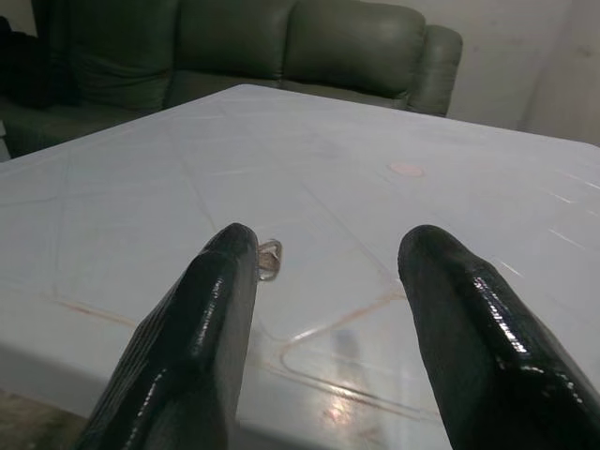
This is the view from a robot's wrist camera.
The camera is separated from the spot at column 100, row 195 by 33.3 centimetres.
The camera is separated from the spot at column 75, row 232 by 28.1 centimetres.
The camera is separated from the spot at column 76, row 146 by 42.1 centimetres.
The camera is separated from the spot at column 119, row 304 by 22.4 centimetres.
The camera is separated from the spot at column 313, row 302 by 24.6 centimetres.
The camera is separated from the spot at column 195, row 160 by 43.0 centimetres.
